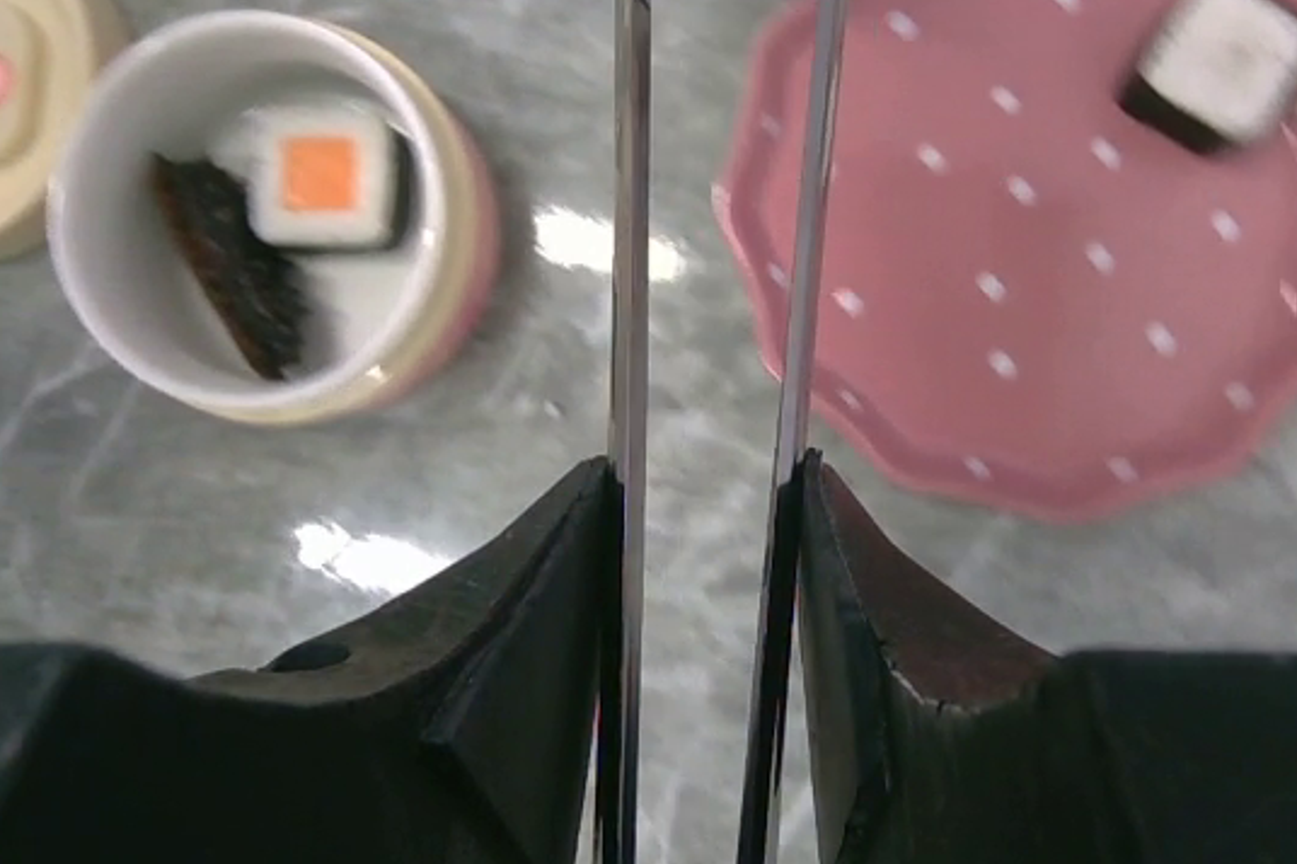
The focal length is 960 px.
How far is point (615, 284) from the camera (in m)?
0.294
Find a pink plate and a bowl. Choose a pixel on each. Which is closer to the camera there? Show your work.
Pink plate: at (1075, 310), depth: about 29.8 cm
Bowl: at (173, 90), depth: about 27.1 cm
Depths: 27.1 < 29.8
Closer to the camera: bowl
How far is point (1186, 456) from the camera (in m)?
0.289
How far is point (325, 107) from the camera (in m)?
0.292
